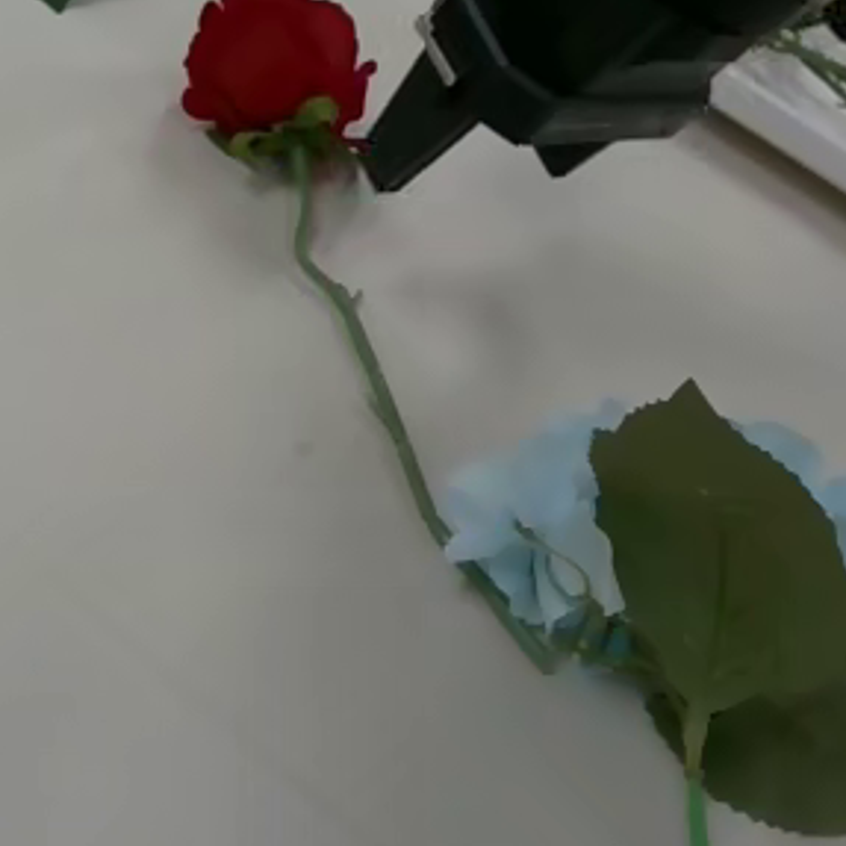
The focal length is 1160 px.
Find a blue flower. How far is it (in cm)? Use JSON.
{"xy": [532, 523], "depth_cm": 36.0}
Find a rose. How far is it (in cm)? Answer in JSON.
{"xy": [260, 51], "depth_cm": 48.1}
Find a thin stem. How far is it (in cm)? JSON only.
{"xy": [340, 302], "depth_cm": 46.7}
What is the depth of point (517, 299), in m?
0.517
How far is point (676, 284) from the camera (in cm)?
57.6
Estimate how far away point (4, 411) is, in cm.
37.2
